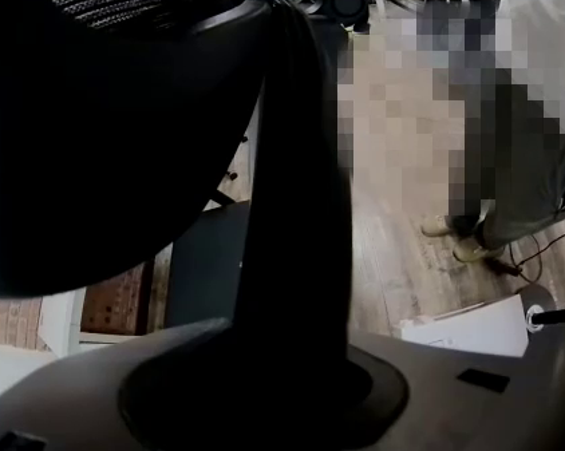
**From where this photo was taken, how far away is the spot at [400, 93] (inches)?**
I'd say 50.7 in.

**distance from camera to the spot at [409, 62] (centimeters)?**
About 135.7 cm.

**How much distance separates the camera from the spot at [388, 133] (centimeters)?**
About 120.8 cm.

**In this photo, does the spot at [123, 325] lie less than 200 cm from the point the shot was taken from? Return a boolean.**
true

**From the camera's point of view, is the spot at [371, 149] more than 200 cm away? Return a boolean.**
false

